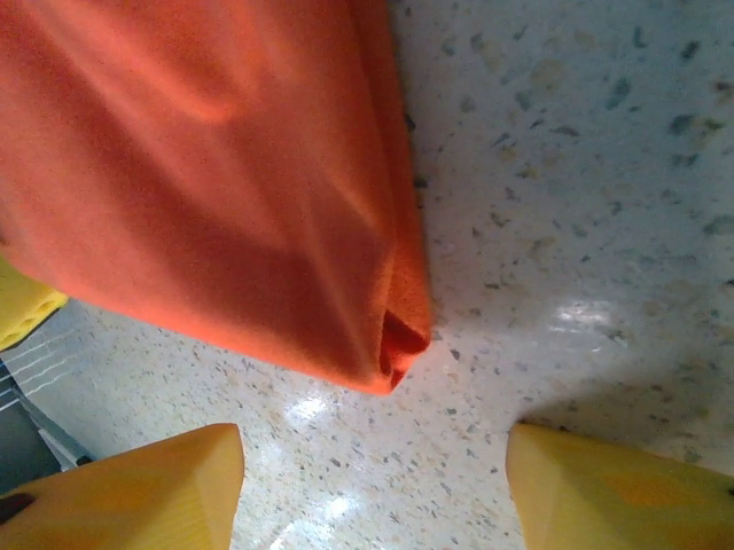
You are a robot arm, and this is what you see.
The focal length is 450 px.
If you stretched a string from point (450, 134) straight to point (362, 190), how long would it be? Tell me briefly. Just about 1.7 centimetres.
nearer the camera? point (567, 477) or point (210, 177)
Answer in a sentence. The closer one is point (567, 477).
For this image, determine the depth of point (450, 134). Answer in a sentence. The depth is 7.0 centimetres.
